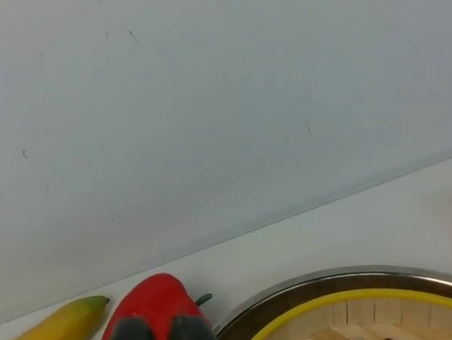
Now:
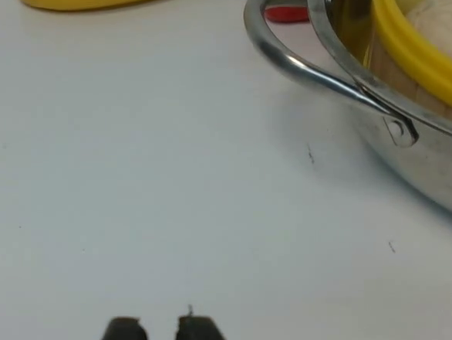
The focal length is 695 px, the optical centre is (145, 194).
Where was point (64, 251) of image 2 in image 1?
out of view
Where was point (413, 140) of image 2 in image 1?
out of view
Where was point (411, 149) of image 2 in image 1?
out of view
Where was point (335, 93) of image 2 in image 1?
out of view
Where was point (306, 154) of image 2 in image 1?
out of view
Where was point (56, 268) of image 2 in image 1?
out of view
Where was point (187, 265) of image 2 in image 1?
out of view
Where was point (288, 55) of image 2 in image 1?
out of view
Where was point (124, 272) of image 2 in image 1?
out of view
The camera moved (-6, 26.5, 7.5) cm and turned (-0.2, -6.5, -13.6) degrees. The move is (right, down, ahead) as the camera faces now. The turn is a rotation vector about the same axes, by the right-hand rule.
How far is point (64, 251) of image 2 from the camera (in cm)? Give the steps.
Same point in image 1: out of view, so can't triangulate
Estimated depth ≈ 32.1 cm
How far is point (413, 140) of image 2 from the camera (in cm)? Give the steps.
Same point in image 1: out of view, so can't triangulate
Estimated depth ≈ 27.3 cm
